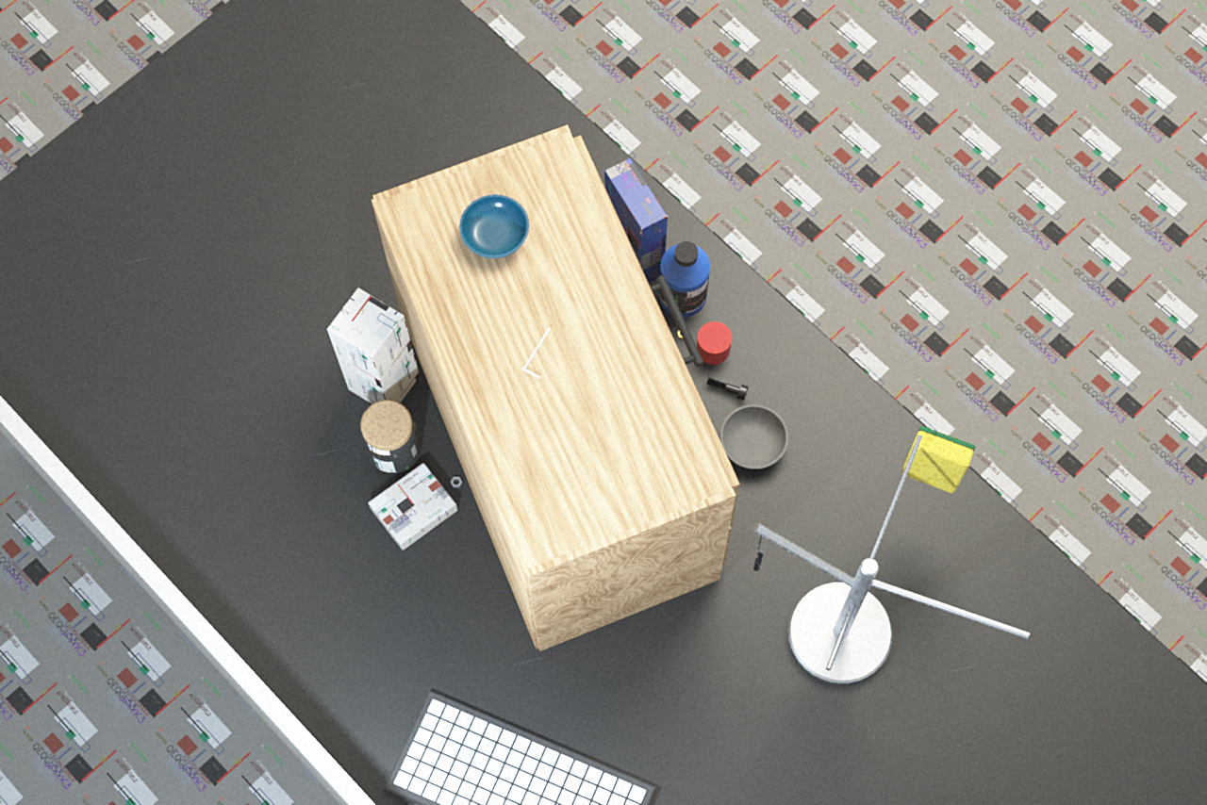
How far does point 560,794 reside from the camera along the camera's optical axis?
2336 mm

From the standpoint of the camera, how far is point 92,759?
10.052ft

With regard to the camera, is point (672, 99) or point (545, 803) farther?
point (672, 99)

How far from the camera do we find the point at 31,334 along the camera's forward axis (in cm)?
256.7

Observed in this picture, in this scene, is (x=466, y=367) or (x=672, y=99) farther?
(x=672, y=99)

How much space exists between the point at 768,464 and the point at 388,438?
0.482m

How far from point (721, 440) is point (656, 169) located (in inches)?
41.43

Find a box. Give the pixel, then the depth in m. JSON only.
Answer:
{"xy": [413, 506], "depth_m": 2.451}

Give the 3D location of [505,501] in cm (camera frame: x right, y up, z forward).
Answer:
(-10.7, -10.8, 212.1)

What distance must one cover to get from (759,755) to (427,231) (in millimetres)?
751

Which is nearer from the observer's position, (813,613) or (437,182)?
(437,182)

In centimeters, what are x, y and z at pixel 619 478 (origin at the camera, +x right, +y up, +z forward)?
(1.7, -8.3, 212.9)

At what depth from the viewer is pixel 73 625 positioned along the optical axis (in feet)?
10.303

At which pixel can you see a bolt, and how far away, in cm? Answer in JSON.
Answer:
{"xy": [729, 387], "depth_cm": 251.9}

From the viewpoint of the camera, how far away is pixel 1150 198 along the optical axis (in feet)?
11.155

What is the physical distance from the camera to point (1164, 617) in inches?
123.41

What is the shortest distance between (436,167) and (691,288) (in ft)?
1.369

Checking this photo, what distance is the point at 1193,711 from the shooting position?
2381 millimetres

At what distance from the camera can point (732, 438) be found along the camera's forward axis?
2503 mm
